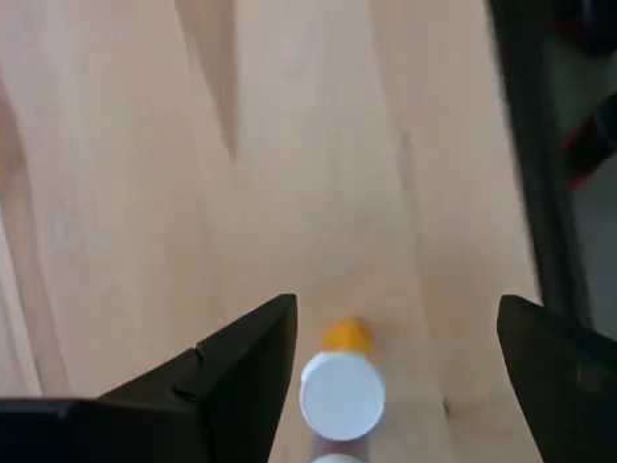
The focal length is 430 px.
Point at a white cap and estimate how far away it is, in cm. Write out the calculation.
Pixel: (342, 388)
Edge pixels: (342, 352), (342, 441)
Size in pixels = 441 − 352 = 89 px
Actual size ≈ 2.8 cm
Distance = focal length × actual size ÷ size in pixels = 430 × 2.8 ÷ 89 = 13.5 cm
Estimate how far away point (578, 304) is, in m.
0.20
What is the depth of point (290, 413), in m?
0.20
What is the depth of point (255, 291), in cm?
19.9
